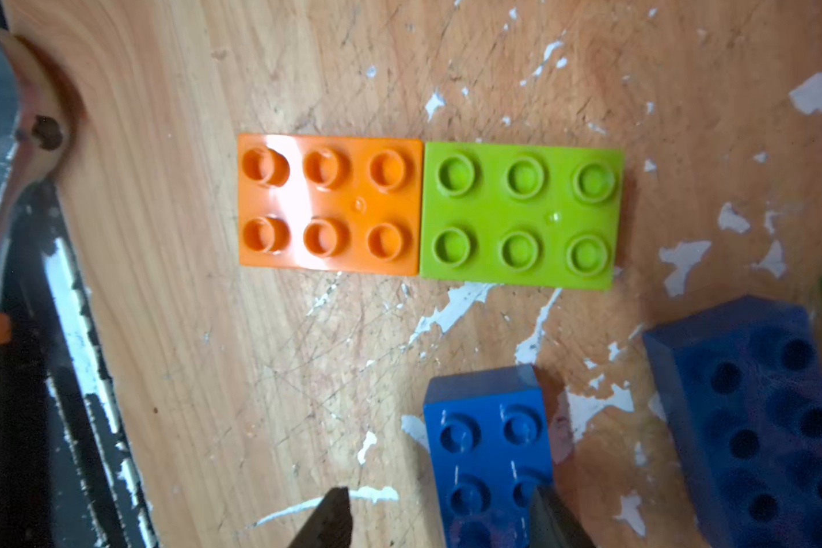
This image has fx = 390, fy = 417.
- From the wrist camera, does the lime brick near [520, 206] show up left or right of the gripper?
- Right
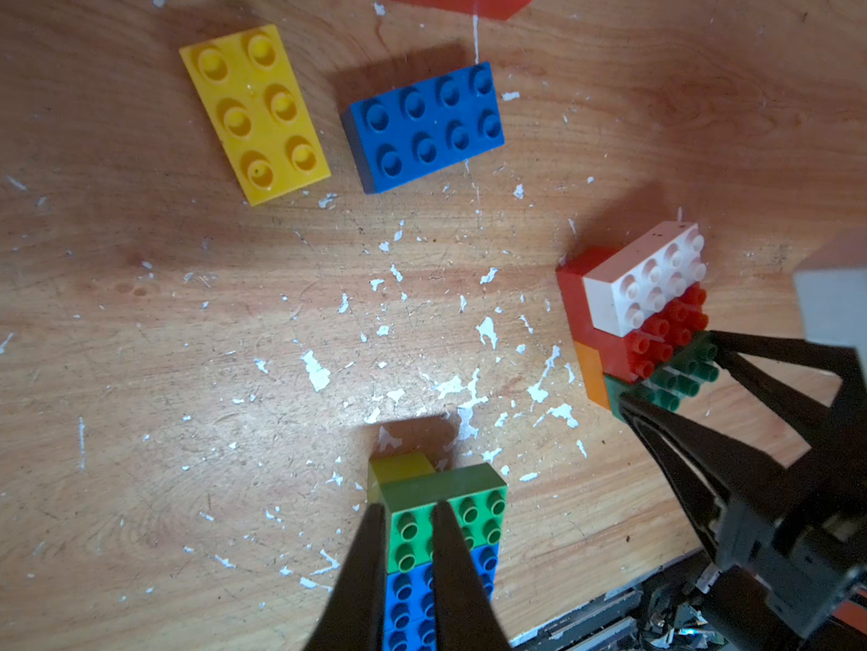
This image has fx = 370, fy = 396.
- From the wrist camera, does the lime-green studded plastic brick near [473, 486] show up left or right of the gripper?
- Right
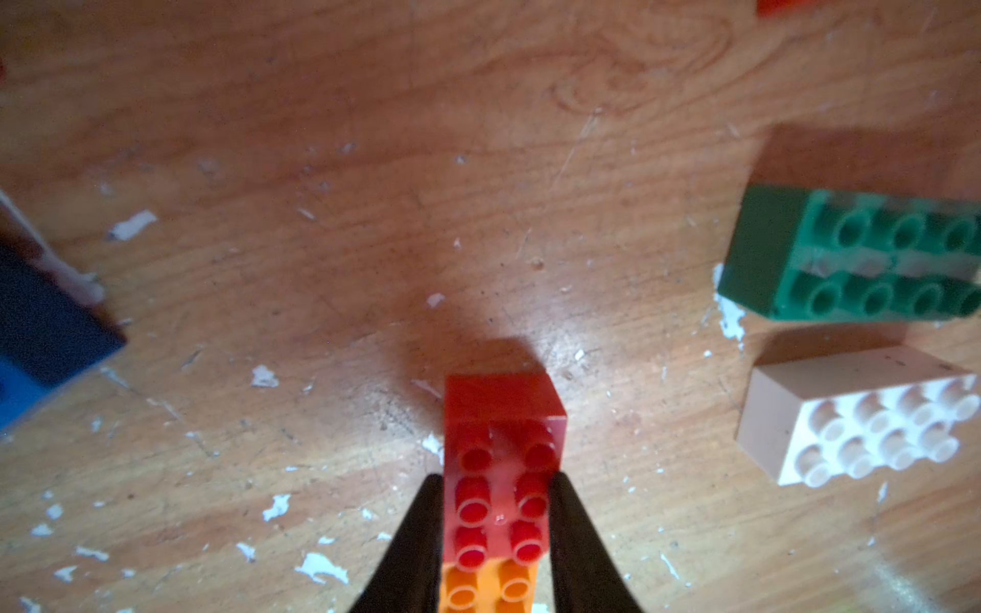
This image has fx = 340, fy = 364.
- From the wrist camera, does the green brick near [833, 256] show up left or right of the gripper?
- Right
